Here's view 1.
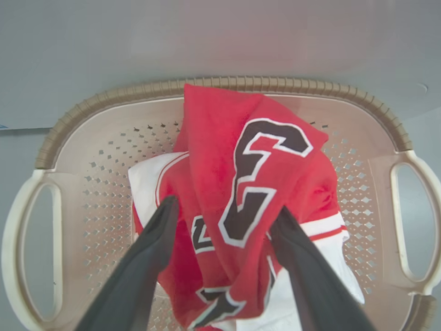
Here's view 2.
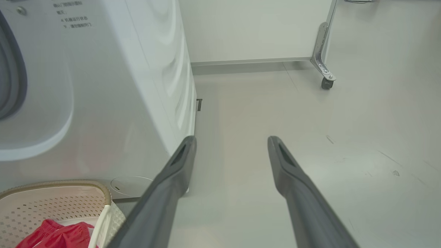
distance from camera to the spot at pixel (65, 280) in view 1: 165 millimeters
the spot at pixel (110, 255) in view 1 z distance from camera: 223 millimeters
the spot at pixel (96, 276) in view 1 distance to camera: 199 millimeters
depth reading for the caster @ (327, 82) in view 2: 761 millimeters
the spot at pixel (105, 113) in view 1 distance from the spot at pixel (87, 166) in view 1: 52 millimeters
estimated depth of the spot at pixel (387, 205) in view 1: 175 millimeters
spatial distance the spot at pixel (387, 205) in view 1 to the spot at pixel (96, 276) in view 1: 250 millimeters
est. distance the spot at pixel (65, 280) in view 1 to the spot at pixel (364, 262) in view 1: 240 millimeters
